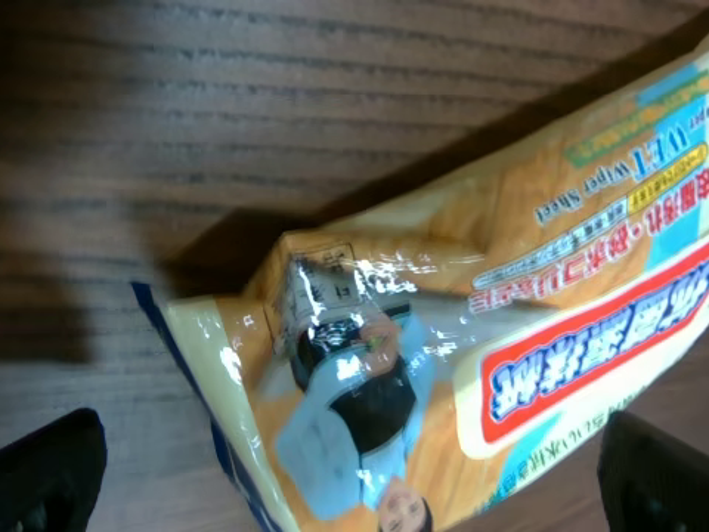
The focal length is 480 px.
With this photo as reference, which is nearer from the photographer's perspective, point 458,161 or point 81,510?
point 81,510

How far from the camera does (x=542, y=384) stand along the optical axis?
118 millimetres

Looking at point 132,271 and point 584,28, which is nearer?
point 132,271

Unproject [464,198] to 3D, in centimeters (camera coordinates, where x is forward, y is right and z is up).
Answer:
(11.1, 2.5, 1.5)

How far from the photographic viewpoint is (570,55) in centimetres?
13.2

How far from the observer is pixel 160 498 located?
0.131 meters

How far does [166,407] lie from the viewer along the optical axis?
11.9 centimetres

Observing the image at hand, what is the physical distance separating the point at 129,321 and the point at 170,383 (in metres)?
0.021

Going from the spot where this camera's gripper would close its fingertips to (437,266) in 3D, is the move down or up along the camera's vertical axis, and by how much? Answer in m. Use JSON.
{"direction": "up", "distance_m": 0.034}

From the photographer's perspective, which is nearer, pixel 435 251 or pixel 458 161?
pixel 435 251

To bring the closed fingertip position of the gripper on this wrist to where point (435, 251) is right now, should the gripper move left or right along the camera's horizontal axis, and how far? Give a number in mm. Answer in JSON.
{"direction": "right", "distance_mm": 20}

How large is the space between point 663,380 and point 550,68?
20.2 cm

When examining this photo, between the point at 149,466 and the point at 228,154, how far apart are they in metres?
0.084

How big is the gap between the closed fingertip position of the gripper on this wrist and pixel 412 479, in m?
0.020

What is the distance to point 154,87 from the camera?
0.088 meters

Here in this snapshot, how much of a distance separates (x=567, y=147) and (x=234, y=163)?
0.262 ft

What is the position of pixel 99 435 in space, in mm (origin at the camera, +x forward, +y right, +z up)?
(93, -50, -33)

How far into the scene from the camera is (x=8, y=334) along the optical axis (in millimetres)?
94

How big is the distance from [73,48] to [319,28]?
0.151 feet

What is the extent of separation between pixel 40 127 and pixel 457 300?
0.283 feet

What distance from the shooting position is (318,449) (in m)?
0.090

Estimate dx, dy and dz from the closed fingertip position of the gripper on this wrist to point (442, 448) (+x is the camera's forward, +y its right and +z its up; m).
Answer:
(0.009, 0.022, -0.006)

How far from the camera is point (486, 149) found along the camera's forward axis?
0.132m

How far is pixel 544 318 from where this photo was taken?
11.4 centimetres

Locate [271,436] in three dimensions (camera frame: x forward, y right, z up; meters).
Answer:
(0.088, -0.015, -0.032)
